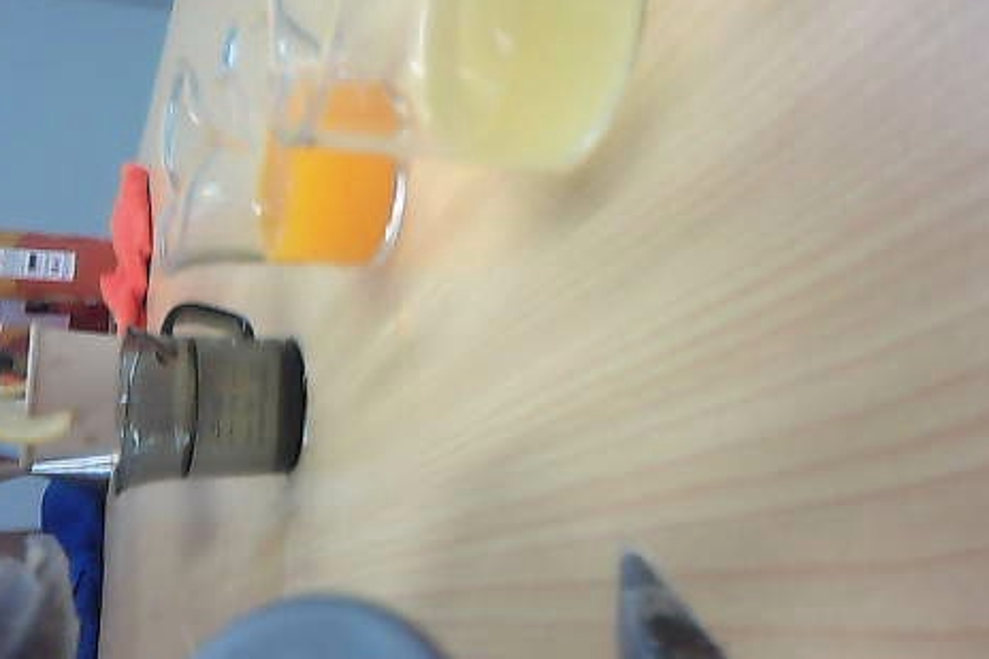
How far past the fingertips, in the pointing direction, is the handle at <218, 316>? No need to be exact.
about 24 cm
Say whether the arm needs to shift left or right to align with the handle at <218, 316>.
left
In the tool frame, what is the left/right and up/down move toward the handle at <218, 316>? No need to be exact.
8 cm to the left / 16 cm down
